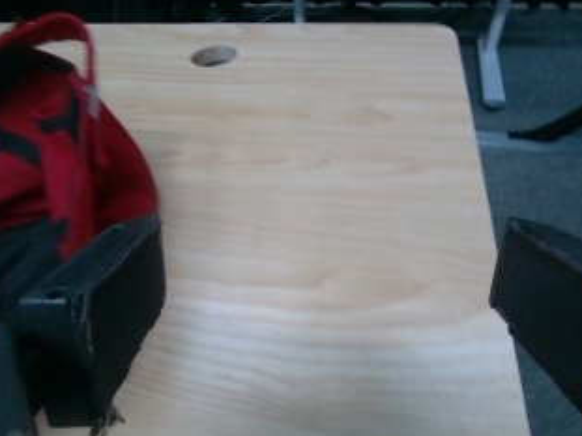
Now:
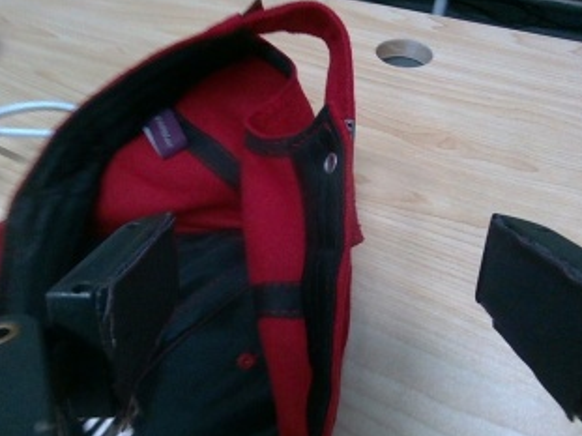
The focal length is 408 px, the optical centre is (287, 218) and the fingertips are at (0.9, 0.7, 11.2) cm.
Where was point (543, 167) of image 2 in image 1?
[314, 114]
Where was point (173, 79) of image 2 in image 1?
out of view
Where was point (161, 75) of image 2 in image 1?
out of view
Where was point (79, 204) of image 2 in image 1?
out of view
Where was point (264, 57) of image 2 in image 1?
[50, 65]
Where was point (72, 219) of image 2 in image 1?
out of view
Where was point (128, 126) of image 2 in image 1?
out of view
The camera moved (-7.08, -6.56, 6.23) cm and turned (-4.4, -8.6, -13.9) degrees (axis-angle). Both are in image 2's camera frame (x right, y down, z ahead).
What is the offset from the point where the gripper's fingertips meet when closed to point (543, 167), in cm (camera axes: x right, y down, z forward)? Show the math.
Match in image 1: (314, 114)
Lens distortion: small
Without the rotation = (314, 114) rotated by (4.4, 8.6, 13.9) degrees = (407, 95)
Parallax in x = 407 - 543 = -136 px
Pixels from centre = 407 - 287 = 120 px
Depth = (focal length · move right - pixels from centre · move ahead) / parallax = (408 · (-7.08) - 120 · 6.23) / (-136) = (-2888.64 - 747.6) / (-136) = -3636.24 / (-136) = 26.7 cm
Right of the camera ≈ 16.9 cm
Down from the camera ≈ -3.4 cm
From the fingertips = (right, down, depth) - fingertips = (16.9, -3.4, 26.7) - (0.9, 0.7, 11.2) = (16.0, -4.1, 15.5) cm
Is that point where the fingertips would close? no
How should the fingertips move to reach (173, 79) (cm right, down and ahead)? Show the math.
Match in image 1: out of view, so can't triangulate
Depth ≈ 19.6 cm
Right of the camera = (x - centre x) · depth / focal length = (173 - 287) · 19.6 / 408 = -5.5 cm
Down from the camera = (y - centre y) · depth / focal length = (79 - 218) · 19.6 / 408 = -6.7 cm
From the fingertips = (right, down, depth) - fingertips = (-5.5, -6.7, 19.6) - (0.9, 0.7, 11.2) = (-6.4, -7.4, 8.4) cm
Is that point where the fingertips would close? no
